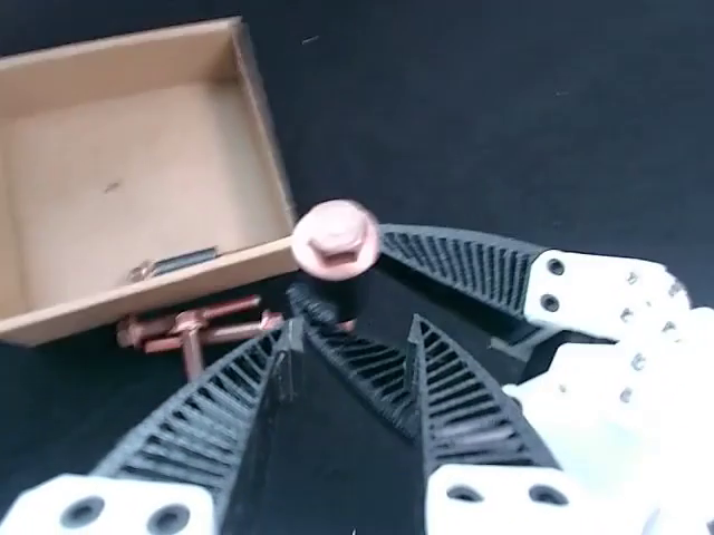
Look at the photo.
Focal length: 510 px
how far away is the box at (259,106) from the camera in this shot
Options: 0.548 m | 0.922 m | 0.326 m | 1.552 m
0.326 m
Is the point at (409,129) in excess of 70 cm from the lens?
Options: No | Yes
No
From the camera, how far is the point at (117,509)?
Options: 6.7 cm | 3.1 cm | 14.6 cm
6.7 cm
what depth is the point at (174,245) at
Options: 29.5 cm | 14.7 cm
29.5 cm
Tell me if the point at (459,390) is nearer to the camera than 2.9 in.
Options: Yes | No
No
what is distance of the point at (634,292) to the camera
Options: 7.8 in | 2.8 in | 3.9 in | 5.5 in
5.5 in
